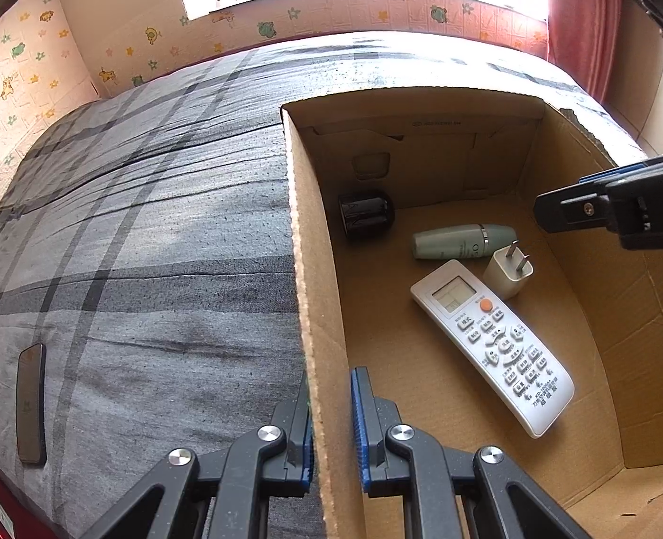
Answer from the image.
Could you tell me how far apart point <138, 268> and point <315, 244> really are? 9.4in.
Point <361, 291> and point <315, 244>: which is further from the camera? Point <361, 291>.
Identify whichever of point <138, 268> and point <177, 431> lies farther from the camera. Point <138, 268>.
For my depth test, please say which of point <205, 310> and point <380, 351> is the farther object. Point <205, 310>.
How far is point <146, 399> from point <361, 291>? 7.4in.
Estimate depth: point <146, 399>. 7.0in.
